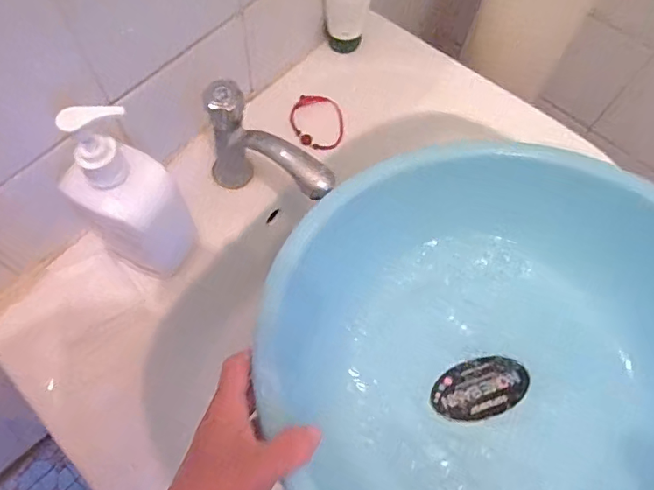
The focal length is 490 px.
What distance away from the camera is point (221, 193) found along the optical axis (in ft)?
1.64

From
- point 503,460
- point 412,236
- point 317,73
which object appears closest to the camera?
point 503,460

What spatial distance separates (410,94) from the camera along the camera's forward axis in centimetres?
58.2

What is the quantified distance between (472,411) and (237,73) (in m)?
0.39

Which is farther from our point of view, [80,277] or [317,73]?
[317,73]

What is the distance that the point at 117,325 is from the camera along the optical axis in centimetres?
43.4

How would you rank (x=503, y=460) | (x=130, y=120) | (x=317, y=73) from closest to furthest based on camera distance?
(x=503, y=460)
(x=130, y=120)
(x=317, y=73)

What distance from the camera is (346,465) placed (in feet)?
1.15

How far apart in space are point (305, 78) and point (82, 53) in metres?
0.28

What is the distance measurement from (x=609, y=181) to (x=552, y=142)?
0.539 feet

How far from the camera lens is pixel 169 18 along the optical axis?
1.289ft

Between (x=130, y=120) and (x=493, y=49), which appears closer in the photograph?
(x=130, y=120)

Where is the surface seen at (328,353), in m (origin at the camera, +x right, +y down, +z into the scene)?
(0.001, 0.089, 0.402)

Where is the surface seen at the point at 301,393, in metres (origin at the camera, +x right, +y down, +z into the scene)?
(-0.019, 0.110, 0.364)

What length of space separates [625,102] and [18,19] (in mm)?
748

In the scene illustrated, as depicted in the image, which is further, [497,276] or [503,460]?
[497,276]

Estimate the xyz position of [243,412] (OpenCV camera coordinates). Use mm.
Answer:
(-50, 100, 291)

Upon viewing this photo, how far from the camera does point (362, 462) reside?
0.36 metres

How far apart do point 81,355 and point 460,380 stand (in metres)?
0.32

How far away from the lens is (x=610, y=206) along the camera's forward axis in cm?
41.9

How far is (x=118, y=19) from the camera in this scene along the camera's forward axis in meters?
0.35

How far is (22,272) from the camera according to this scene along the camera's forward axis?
0.45 metres

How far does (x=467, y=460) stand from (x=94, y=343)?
32.1 cm
